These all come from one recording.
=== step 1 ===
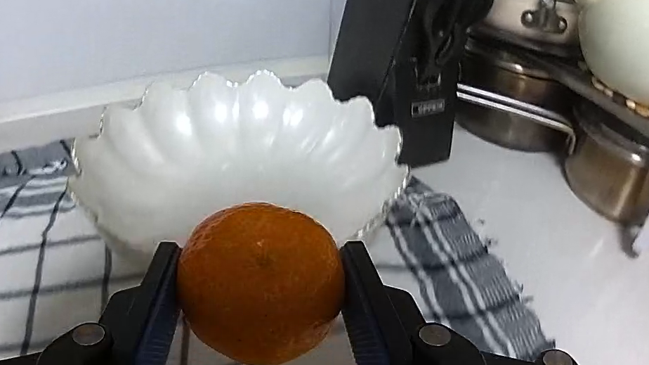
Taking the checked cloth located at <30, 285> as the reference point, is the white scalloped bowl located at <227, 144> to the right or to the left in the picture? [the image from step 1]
right
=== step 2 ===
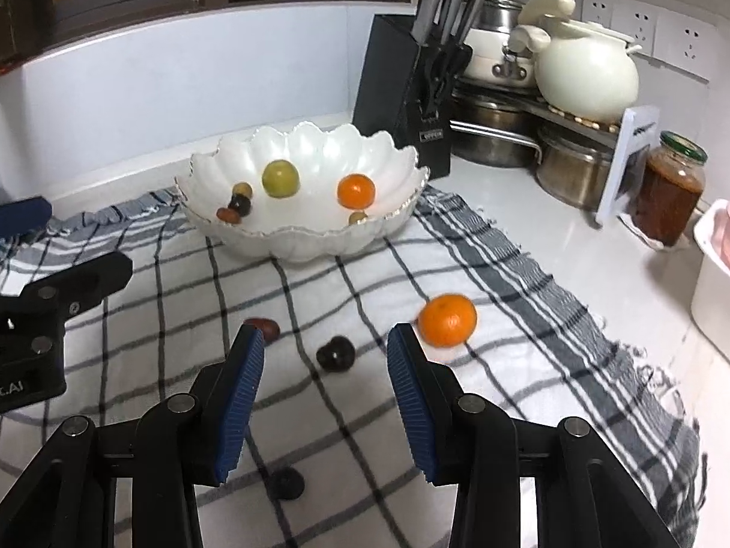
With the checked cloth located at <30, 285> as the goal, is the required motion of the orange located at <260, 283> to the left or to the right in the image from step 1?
left
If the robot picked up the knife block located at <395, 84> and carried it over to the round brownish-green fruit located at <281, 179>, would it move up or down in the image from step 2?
down
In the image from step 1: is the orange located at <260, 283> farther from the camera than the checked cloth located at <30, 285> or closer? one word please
closer
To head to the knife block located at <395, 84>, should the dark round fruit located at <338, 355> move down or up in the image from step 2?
up
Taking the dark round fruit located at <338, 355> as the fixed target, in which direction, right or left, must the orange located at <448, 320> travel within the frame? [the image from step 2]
left
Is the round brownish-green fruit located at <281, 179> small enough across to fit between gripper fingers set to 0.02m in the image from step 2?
no
